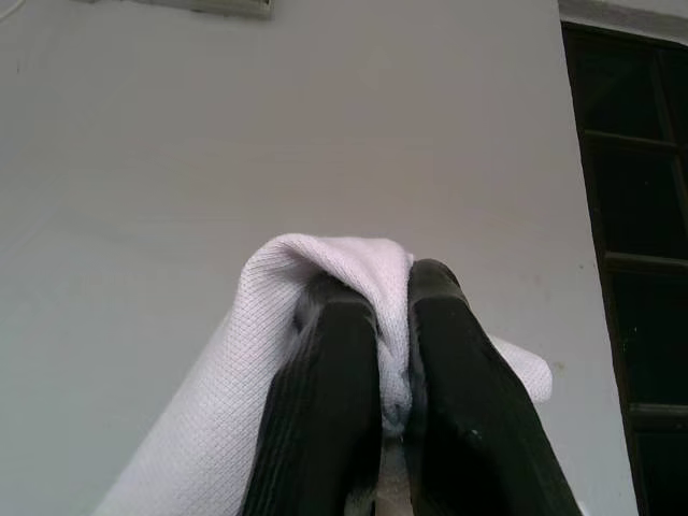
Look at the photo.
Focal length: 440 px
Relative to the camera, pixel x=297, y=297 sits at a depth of 82 millimeters.
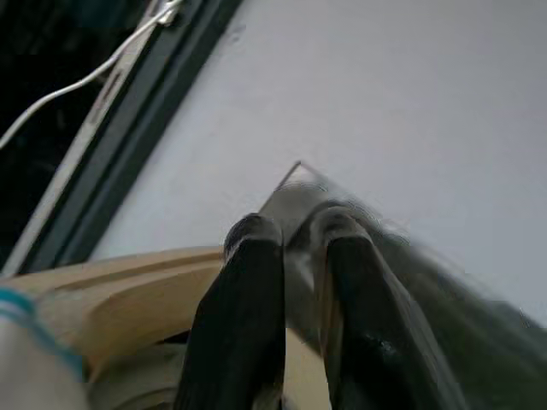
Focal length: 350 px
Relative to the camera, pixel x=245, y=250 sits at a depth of 75 millimeters.
